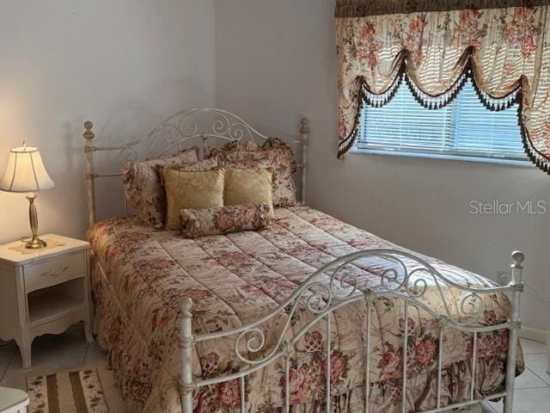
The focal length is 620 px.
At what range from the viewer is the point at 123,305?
287cm

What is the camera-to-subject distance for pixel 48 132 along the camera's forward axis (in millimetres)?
3662

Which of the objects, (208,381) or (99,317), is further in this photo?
(99,317)

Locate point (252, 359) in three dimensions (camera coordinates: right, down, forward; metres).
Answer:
(-0.08, 0.53, 2.18)

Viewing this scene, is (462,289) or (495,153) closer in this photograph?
(462,289)

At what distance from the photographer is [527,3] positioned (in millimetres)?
3193

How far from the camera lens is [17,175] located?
325 cm

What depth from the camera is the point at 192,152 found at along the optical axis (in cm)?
391

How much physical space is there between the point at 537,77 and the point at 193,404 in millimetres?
2390

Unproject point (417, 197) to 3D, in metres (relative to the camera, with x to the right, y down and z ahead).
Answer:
(0.88, -0.06, 3.88)

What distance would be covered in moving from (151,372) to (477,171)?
7.31ft

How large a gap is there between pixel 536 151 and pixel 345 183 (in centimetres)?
127

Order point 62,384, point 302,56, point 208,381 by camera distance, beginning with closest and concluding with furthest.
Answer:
point 208,381 → point 62,384 → point 302,56

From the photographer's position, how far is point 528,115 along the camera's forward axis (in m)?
3.30

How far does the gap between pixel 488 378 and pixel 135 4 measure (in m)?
3.02

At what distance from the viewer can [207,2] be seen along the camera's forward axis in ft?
14.5

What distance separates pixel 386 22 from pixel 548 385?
2171mm

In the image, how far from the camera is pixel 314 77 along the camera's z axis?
13.7 ft

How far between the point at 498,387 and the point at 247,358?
1.13m

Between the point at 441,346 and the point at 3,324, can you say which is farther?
the point at 3,324

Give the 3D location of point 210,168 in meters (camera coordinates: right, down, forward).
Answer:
(-0.38, -0.23, 3.71)

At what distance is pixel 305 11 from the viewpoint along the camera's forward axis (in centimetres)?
412

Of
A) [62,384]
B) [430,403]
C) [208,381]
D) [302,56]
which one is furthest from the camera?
[302,56]
